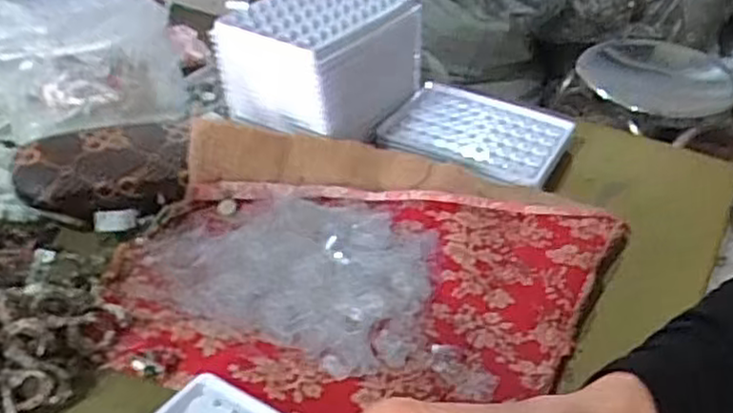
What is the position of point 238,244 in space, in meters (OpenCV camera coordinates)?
(-0.077, 0.024, 0.463)

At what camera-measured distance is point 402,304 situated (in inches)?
16.52

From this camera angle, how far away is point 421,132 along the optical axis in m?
0.55

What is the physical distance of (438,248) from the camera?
0.45 metres

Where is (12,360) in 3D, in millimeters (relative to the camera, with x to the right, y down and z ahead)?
(-169, 75, 376)

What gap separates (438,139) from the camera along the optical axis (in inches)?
21.54

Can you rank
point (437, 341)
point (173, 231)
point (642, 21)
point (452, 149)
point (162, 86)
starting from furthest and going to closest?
point (642, 21)
point (162, 86)
point (452, 149)
point (173, 231)
point (437, 341)

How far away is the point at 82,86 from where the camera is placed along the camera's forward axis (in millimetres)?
536

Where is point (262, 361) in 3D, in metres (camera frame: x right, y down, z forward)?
(-0.054, 0.083, 0.390)

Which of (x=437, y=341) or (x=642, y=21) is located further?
(x=642, y=21)

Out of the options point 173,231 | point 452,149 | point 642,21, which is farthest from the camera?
point 642,21

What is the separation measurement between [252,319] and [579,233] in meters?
0.21

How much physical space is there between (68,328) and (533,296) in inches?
10.02

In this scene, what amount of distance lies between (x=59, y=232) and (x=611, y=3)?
1.39m

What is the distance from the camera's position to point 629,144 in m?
0.57

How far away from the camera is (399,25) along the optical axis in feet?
1.80

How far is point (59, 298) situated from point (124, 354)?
0.143 ft

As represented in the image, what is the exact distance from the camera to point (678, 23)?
5.533 feet

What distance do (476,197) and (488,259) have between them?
5.5 cm

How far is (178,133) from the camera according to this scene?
0.52 m

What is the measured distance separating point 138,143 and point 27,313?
5.82 inches

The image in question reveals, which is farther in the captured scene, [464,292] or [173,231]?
[173,231]

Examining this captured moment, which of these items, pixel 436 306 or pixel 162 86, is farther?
pixel 162 86
